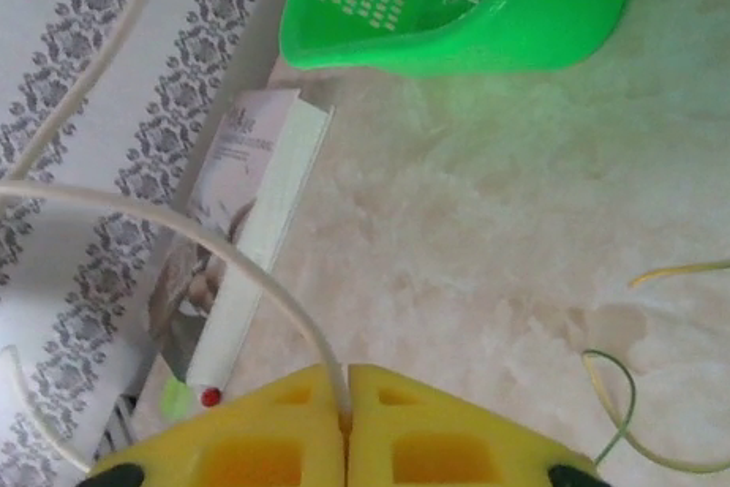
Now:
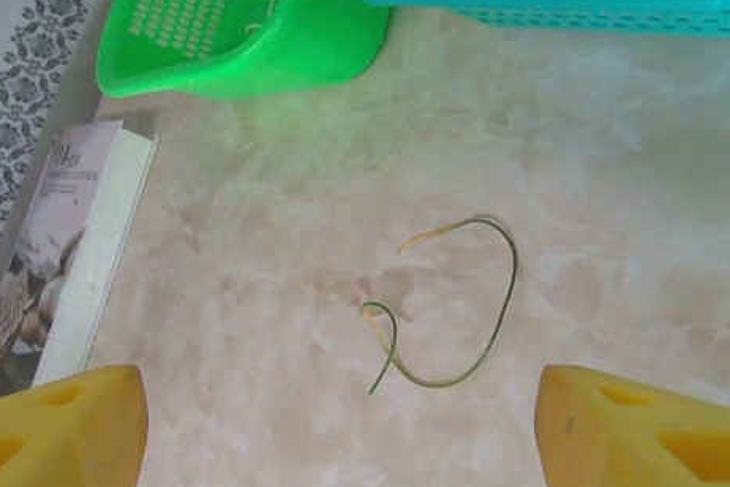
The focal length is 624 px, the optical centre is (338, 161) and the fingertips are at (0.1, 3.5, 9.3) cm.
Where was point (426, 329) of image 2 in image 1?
[662, 390]
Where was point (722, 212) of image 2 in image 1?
out of view
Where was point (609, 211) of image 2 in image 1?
out of view
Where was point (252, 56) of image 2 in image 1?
[468, 34]
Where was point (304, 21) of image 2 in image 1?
out of view
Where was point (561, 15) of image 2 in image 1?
out of view
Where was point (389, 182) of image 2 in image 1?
[618, 196]
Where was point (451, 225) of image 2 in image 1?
[707, 264]
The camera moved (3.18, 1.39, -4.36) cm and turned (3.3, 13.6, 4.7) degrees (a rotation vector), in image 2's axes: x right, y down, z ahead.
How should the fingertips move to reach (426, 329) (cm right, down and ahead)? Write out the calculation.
In image 1: (662, 390)
Lens distortion: small
With the camera's turn undone = (662, 390) rotated by (-3.3, -13.6, -4.7) degrees = (514, 389)
Shift in x = 514 - 426 = 88 px
Pixels from centre = 514 - 338 = 176 px
Depth = (focal length * move right - pixels from centre * move ahead) / shift = (624 * 3.18 - 176 * (-4.36)) / 88 = (1984.32 - (-767.36)) / 88 = 2751.68 / 88 = 31.3 cm
Right of the camera = (x - centre x) * depth / focal length = (426 - 338) * 31.3 / 624 = 4.4 cm
Down from the camera = (y - centre y) * depth / focal length = (329 - 161) * 31.3 / 624 = 8.4 cm
Offset = (right, down, depth) - fingertips = (4.4, 8.4, 31.3) - (0.1, 3.5, 9.3) = (4.3, 4.9, 22.0) cm
Between the fingers? no
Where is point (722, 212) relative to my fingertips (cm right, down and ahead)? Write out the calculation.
In image 1: out of view, so can't triangulate
Depth by eye ~ 23.0 cm
Right of the camera = (x - centre x) * depth / focal length = (722 - 338) * 23.0 / 624 = 14.2 cm
Down from the camera = (y - centre y) * depth / focal length = (212 - 161) * 23.0 / 624 = 1.9 cm
Offset = (right, down, depth) - fingertips = (14.2, 1.9, 23.0) - (0.1, 3.5, 9.3) = (14.1, -1.6, 13.7) cm
Between the fingers? no
